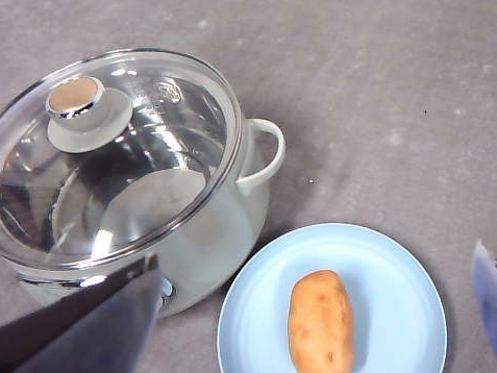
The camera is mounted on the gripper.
Counting sideways only, which of the potato or the lid sits farther from the left side of the frame?
the potato

If this photo were rotated 180 degrees, which would then sit nearer the top edge, the potato or the lid?
the potato

If my eyes are on the potato and I'm where the camera is, should I glance left or right to spot the lid?
left

Viewed upside down, would the lid look higher in the photo than the potato?
no

